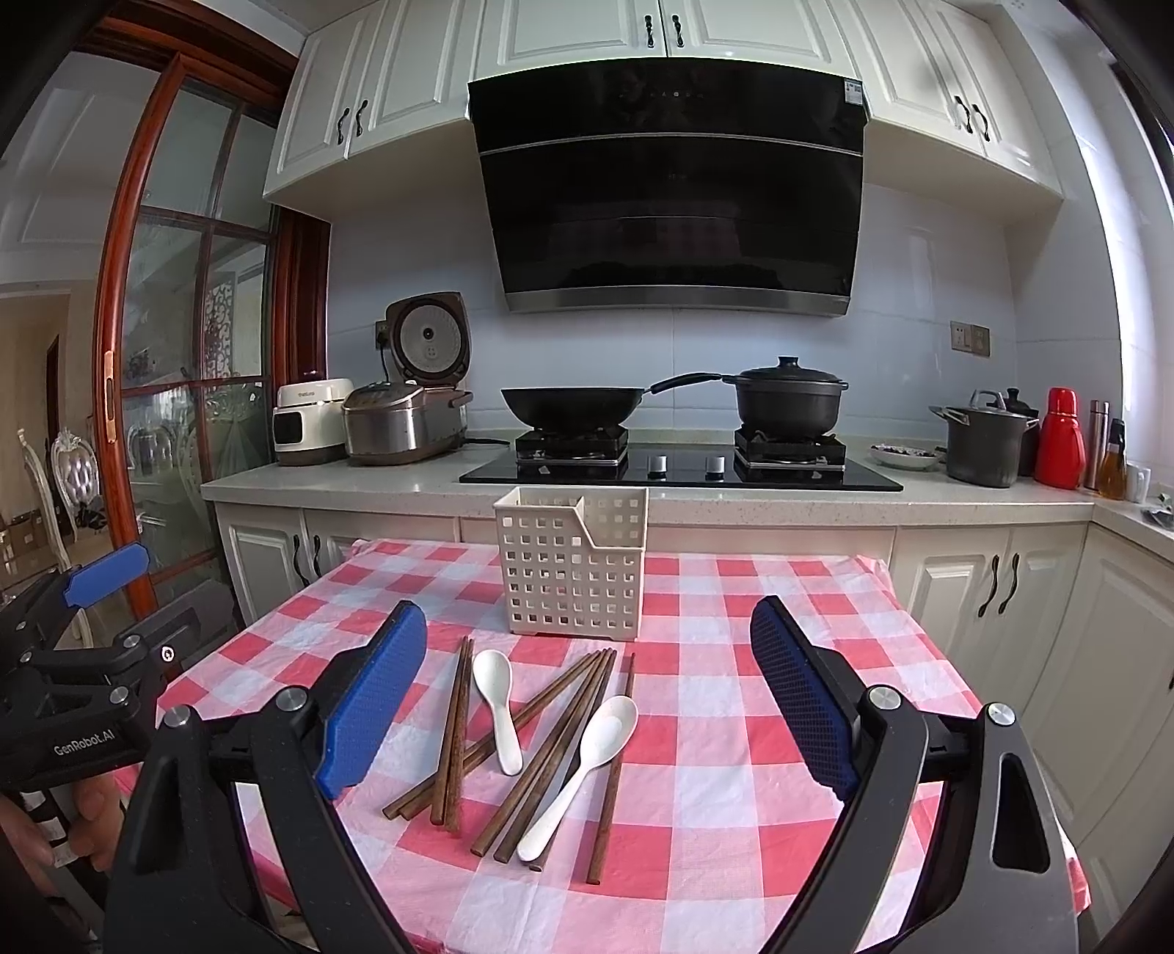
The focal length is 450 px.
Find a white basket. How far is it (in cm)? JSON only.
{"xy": [572, 544], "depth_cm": 43.1}
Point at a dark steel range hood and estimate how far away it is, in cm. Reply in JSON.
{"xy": [703, 183], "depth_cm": 83.3}
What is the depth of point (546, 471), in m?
0.84
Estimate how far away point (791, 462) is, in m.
0.82
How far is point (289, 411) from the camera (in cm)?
97.9
